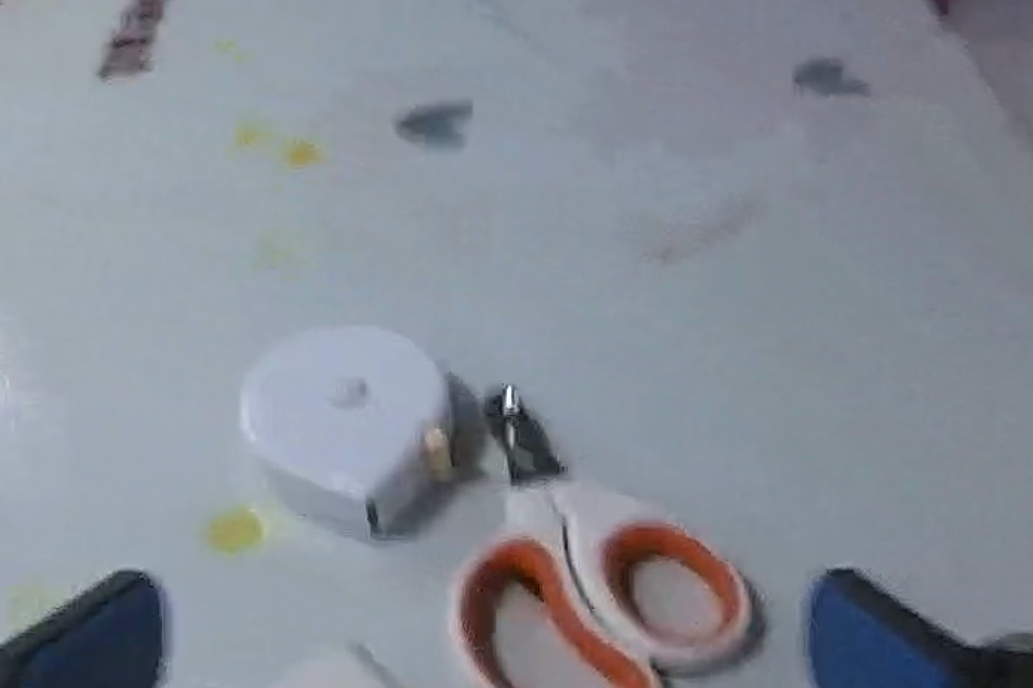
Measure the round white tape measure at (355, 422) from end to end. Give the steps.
True span ≈ 5.1 cm
Endpoints: (281, 497), (426, 352)
Span in pixels = √((426 − 281)² + (497 − 352)²) = 205 px
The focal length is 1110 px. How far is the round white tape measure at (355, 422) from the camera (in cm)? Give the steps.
Depth = focal length × true span ÷ span in pixels = 1110 × 5.1 ÷ 205 = 27.6 cm
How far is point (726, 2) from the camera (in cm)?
45.0
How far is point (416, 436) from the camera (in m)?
0.254
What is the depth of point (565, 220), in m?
0.339
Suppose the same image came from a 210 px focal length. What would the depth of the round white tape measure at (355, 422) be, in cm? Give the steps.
Depth = focal length × true span ÷ span in pixels = 210 × 5.1 ÷ 205 = 5.2 cm
